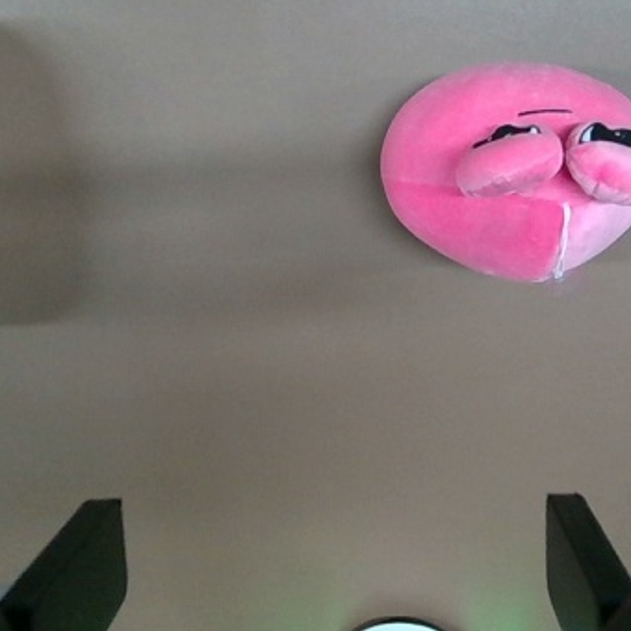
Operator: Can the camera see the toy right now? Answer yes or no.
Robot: Yes.
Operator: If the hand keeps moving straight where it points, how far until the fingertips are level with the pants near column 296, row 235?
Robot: Pants not found.
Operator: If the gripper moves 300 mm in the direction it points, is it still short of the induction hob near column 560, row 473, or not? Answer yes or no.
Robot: Not in view.
